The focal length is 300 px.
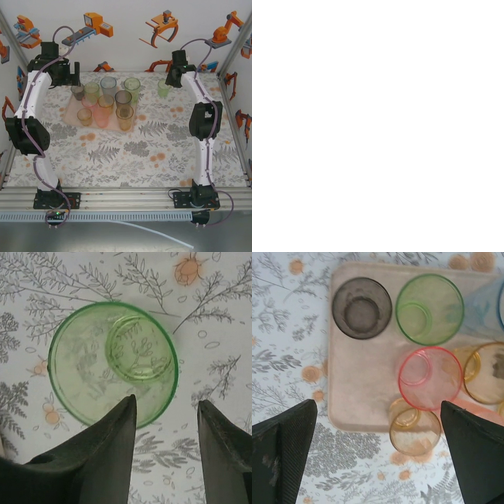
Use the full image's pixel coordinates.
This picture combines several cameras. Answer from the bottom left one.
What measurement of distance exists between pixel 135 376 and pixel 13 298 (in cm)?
11.8

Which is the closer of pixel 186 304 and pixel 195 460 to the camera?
pixel 186 304

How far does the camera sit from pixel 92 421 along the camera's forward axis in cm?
18.2

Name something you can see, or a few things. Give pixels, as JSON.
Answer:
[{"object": "lone green glass", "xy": [113, 363]}]

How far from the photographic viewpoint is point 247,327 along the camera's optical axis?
0.215 meters

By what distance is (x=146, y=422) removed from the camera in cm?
17.1

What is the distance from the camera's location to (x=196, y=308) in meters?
0.222

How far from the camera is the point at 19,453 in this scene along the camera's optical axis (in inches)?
11.65

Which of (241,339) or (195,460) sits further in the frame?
(195,460)

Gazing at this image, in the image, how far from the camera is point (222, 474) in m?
0.075

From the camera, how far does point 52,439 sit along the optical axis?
28.3 cm

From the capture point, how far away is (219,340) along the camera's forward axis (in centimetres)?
22.3

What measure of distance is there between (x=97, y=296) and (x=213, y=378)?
0.364 feet

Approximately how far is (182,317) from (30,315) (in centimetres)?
12.5

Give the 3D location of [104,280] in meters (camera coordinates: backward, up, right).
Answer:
(-0.236, 0.075, -0.016)

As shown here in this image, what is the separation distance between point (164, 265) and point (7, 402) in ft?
0.593

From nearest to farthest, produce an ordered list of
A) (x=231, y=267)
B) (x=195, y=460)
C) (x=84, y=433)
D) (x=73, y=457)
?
(x=73, y=457) < (x=84, y=433) < (x=231, y=267) < (x=195, y=460)

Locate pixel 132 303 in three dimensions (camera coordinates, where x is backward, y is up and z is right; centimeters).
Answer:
(-23.4, 5.8, 0.5)
